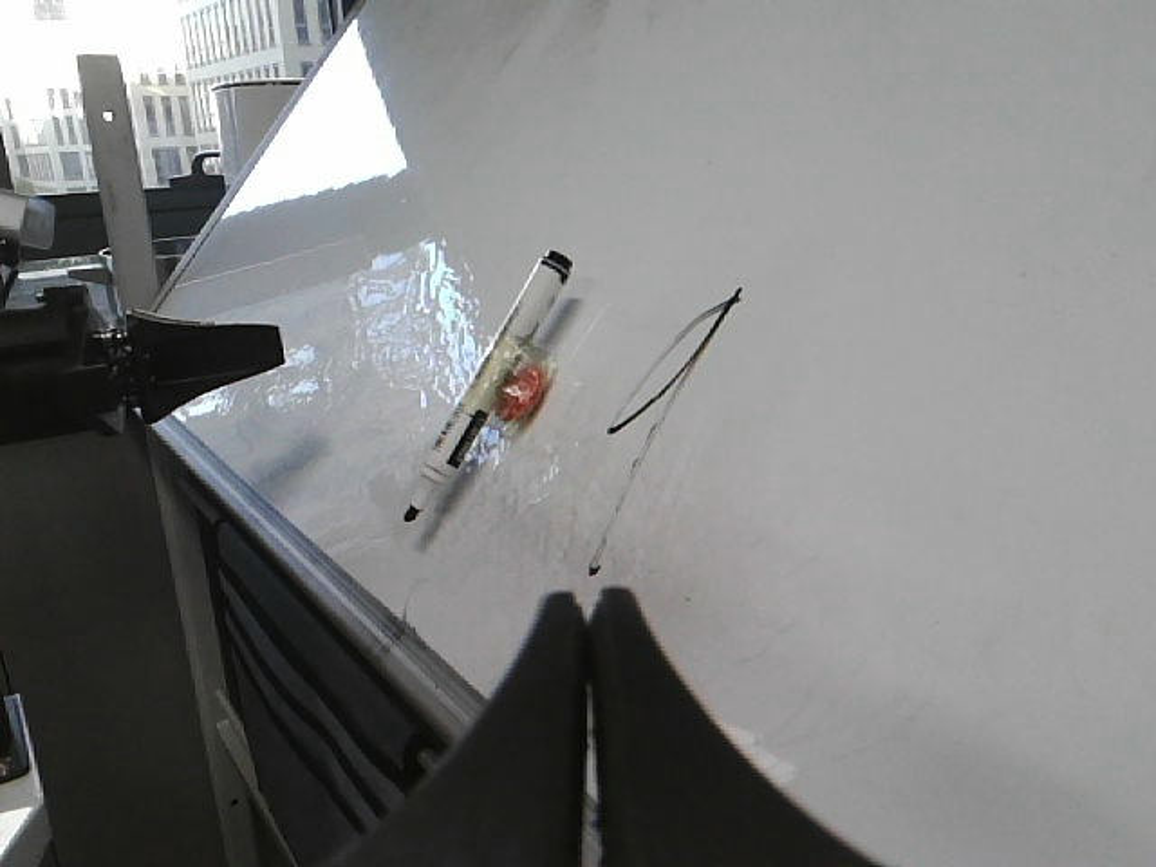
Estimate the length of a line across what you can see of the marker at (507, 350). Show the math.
True size ≈ 14.7 cm
Endpoints: (410, 521), (562, 255)
Size in the image = sqrt((562 - 410)^2 + (521 - 255)^2) = 306 px
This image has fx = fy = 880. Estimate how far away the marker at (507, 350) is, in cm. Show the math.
Distance = focal length * true size / size in the image = 880 * 14.7 / 306 = 42.3 cm
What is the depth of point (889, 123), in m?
0.334
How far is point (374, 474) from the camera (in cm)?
47.4
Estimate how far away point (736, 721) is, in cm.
26.2
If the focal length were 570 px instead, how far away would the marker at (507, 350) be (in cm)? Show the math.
Distance = focal length * true size / size in the image = 570 * 14.7 / 306 = 27.4 cm
